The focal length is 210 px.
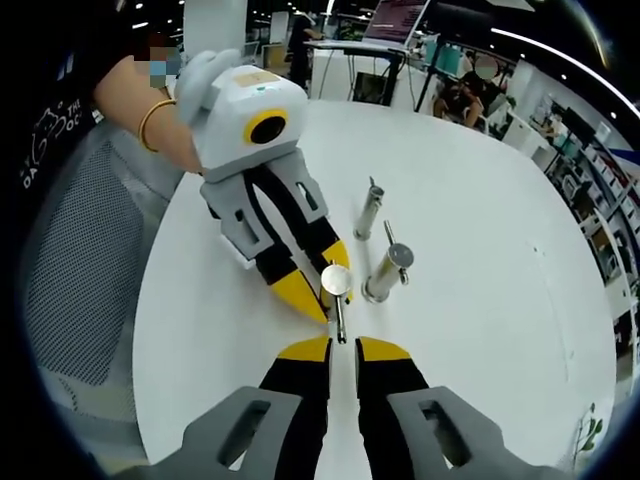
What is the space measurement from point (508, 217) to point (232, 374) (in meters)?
0.454

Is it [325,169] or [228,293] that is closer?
[228,293]

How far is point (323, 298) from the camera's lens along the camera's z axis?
0.131m

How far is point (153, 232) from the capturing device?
0.742 feet

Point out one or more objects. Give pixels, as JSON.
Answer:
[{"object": "thin cotter pin", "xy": [341, 319]}]

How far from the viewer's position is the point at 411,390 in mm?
61

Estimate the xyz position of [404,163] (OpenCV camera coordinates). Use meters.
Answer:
(0.116, -0.131, 0.315)

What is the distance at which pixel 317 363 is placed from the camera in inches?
3.16

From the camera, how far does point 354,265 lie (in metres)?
0.202

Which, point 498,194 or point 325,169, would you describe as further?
point 498,194

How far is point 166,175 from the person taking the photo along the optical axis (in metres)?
0.243

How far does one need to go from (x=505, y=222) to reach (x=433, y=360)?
0.278 m

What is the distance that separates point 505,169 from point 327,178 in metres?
0.506

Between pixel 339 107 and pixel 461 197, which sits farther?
pixel 339 107

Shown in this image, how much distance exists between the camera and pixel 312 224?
0.151 m

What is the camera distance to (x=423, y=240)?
0.749 ft

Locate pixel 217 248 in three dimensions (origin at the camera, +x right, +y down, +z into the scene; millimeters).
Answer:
(-119, 5, 194)

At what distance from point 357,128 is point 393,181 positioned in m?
0.166
